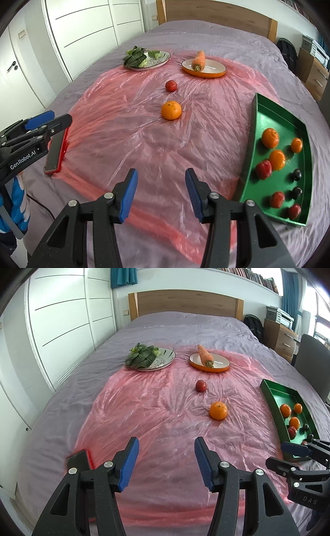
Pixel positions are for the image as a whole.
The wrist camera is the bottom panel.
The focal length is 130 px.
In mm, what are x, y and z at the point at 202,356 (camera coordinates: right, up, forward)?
(144, 198, 451)

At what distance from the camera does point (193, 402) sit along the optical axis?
323 mm

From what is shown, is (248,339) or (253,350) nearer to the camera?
(253,350)

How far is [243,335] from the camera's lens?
37.13 inches

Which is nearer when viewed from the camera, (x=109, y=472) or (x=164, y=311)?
(x=109, y=472)

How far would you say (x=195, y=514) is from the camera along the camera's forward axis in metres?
0.14

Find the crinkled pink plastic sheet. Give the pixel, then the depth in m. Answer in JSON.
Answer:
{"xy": [156, 412], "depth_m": 0.297}

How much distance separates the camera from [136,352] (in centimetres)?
43.1

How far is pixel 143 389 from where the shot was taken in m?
0.35

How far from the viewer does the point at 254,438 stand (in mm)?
230

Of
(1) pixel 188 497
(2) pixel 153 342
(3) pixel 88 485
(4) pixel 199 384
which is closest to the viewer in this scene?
(3) pixel 88 485

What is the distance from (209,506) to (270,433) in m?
0.23

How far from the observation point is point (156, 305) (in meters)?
1.26

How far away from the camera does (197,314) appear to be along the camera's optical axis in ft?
3.67

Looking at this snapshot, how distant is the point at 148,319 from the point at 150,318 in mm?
26

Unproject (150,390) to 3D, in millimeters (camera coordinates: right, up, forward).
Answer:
(-41, 46, 347)

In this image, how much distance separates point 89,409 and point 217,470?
13.52 inches

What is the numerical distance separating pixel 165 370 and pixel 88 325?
1.15 meters
